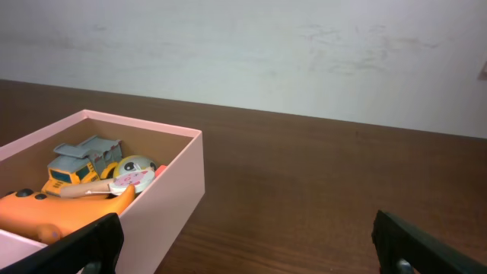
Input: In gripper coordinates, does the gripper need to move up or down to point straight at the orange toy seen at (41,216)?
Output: The gripper should go down.
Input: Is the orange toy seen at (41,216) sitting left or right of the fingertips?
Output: Left for the orange toy seen at (41,216).
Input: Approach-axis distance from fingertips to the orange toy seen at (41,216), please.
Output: 107 millimeters or so.
